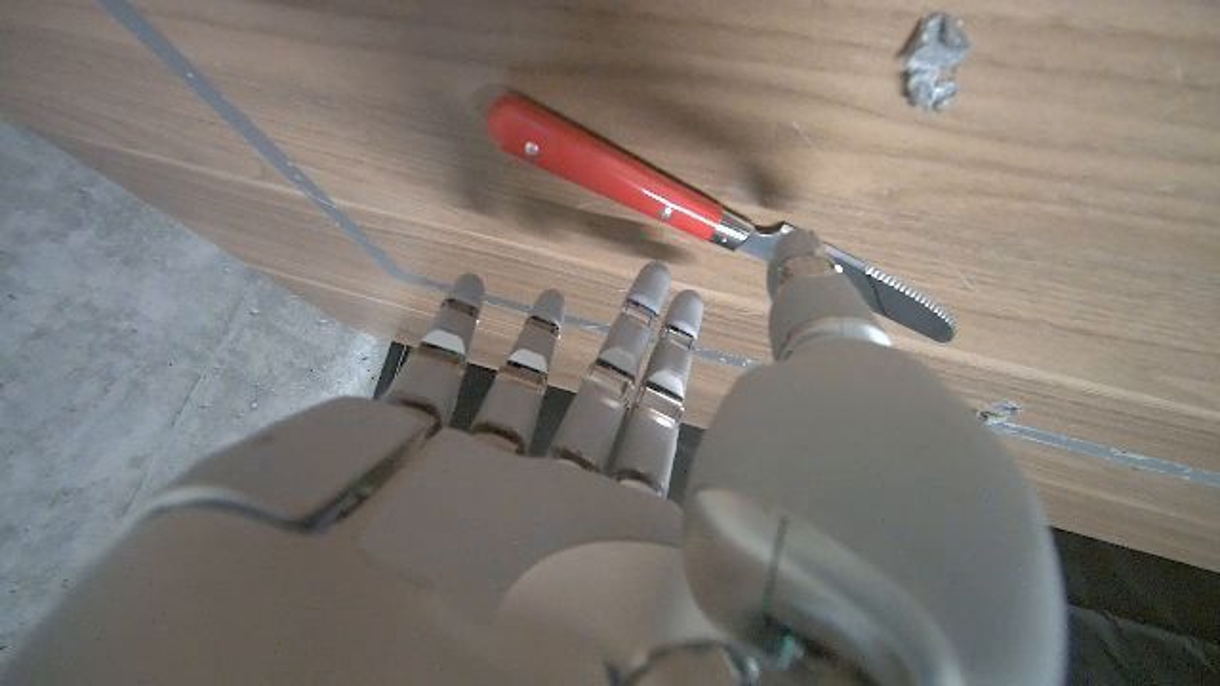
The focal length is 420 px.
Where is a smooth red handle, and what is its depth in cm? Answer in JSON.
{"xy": [536, 134], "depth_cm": 14.2}
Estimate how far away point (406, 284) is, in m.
0.352
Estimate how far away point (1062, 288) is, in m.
0.150
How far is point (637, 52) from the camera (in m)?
0.115
